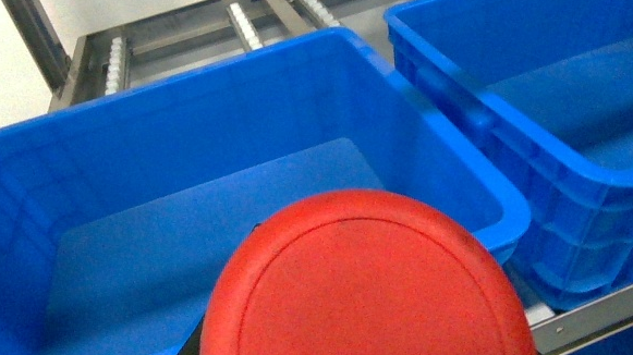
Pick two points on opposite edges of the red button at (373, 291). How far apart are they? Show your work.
Actual size ≈ 4.8 cm
Endpoints: (214, 291), (514, 291)
Size in pixels = 514 - 214 = 300 px
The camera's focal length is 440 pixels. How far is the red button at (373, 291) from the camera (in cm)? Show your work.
Depth = focal length × actual size / size in pixels = 440 × 4.8 / 300 = 7.0 cm
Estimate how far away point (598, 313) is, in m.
0.359
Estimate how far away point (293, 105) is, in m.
0.524
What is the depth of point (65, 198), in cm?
50.9
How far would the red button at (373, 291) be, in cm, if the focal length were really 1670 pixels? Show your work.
Depth = focal length × actual size / size in pixels = 1670 × 4.8 / 300 = 26.7 cm
